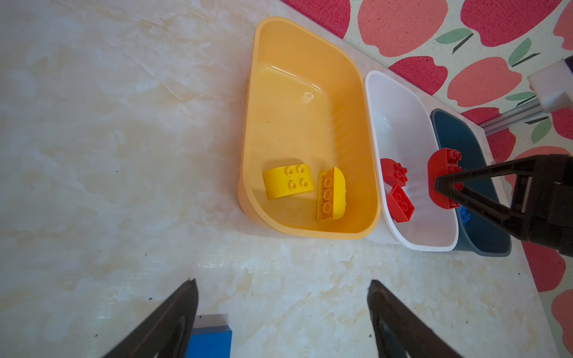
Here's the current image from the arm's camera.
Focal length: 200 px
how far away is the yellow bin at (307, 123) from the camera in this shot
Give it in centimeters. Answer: 30.0 cm
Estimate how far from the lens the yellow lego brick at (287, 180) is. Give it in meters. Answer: 0.233 m
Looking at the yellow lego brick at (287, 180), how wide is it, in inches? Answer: 1.2 in
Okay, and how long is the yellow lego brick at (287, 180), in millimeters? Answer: 59 mm
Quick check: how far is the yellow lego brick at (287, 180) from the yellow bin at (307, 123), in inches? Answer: 4.3 in
